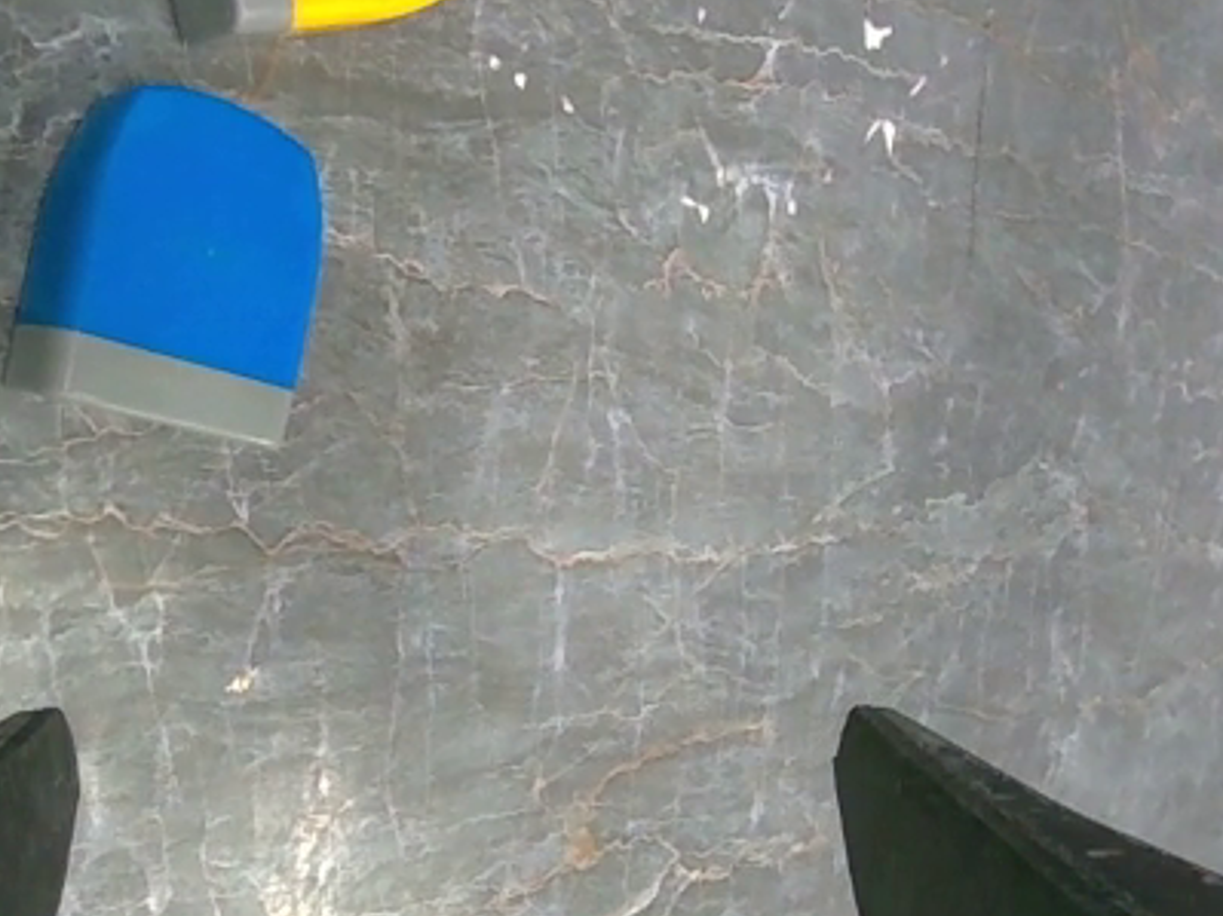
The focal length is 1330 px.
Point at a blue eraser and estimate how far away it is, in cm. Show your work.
Location: (176, 264)
Edges: (142, 414), (214, 100)
Size in the image = √((214 − 142)² + (414 − 100)²) = 322 px
Real size ≈ 5.1 cm
Depth = focal length × real size ÷ size in the image = 1330 × 5.1 ÷ 322 = 21.1 cm
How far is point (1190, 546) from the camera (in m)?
0.499
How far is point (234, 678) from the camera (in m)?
0.251
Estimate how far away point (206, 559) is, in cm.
24.2
